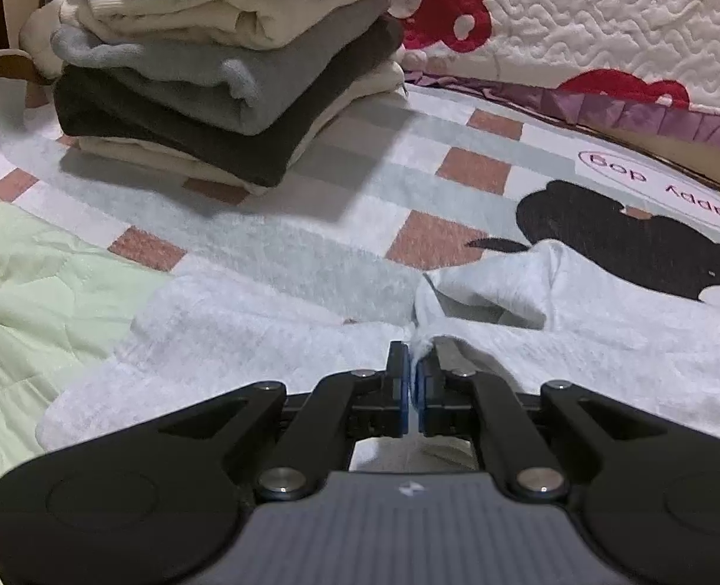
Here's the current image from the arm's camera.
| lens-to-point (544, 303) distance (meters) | 0.230 |
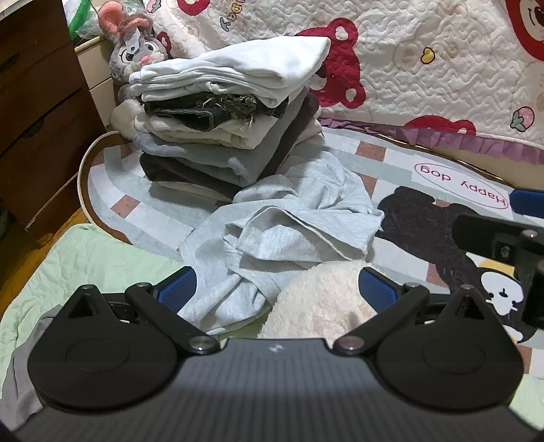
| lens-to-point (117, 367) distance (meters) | 0.043 |
